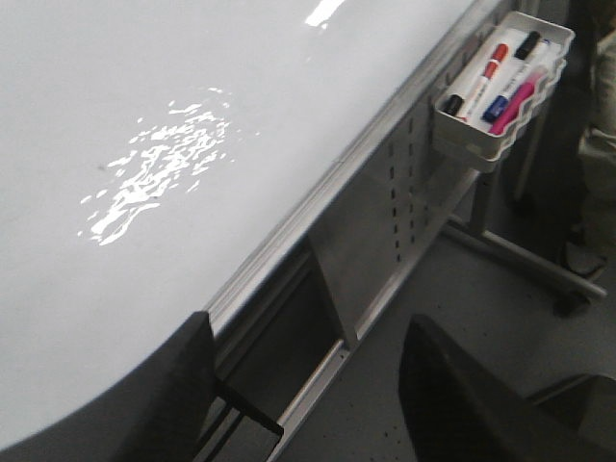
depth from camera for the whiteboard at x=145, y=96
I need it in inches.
11.2
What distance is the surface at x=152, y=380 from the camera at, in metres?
0.081
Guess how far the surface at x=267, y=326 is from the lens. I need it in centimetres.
47.9
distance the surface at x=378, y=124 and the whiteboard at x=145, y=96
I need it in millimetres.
171
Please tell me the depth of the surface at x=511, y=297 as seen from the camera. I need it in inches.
44.5
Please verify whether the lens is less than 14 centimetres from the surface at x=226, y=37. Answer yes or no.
no
